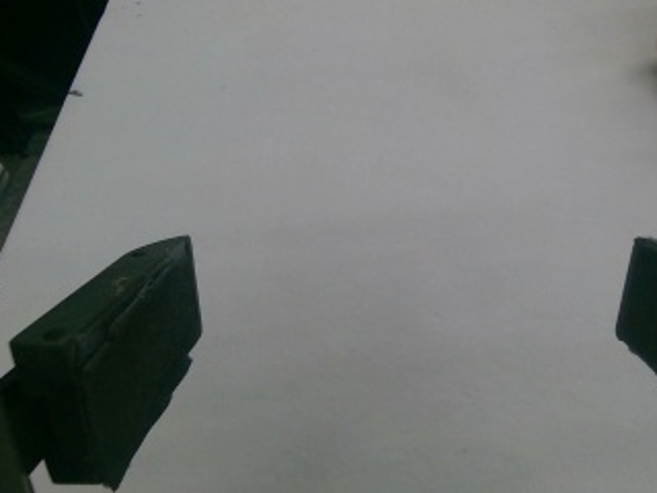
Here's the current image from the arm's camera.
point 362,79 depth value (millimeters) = 244
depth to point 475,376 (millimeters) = 140
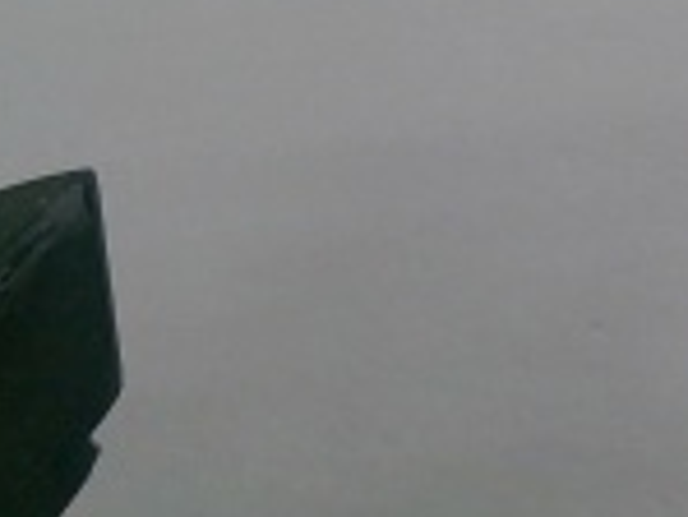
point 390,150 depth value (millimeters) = 179
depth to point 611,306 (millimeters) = 154
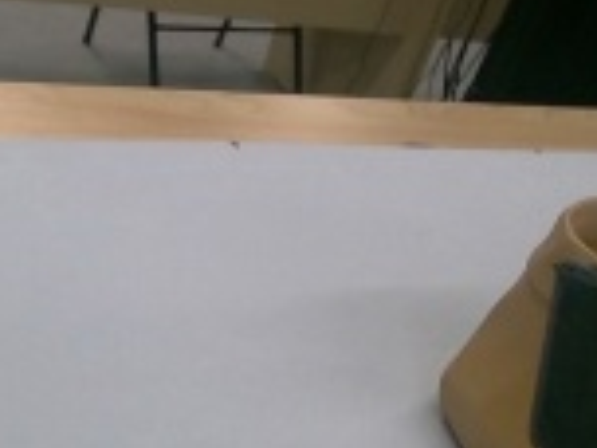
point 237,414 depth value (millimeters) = 269
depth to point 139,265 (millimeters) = 320
